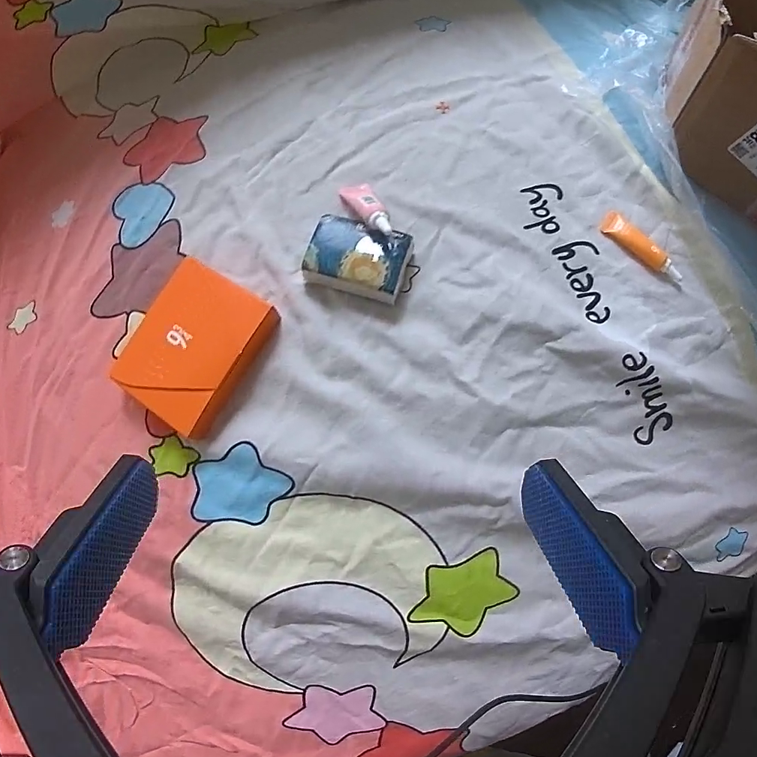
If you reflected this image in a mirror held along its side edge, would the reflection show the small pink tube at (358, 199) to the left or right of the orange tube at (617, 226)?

right

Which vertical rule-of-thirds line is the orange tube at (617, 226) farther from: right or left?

left

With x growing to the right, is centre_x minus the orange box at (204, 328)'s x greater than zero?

yes

